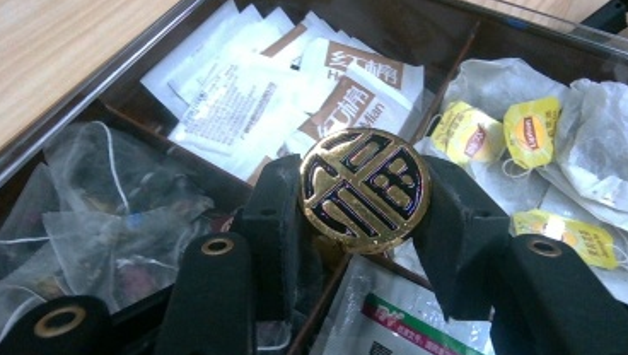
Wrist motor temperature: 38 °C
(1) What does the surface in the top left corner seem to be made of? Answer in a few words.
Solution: Light-coloured wood
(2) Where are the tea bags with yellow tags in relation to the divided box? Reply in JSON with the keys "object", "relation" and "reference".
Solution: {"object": "tea bags with yellow tags", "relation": "in", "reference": "divided box"}
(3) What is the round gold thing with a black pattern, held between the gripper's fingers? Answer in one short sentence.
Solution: It looks like a decorative metal knob.
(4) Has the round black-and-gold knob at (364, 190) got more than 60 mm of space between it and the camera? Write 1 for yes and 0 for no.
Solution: 1
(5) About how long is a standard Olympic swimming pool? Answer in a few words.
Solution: 50 metres
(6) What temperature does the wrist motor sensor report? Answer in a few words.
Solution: 38 °C
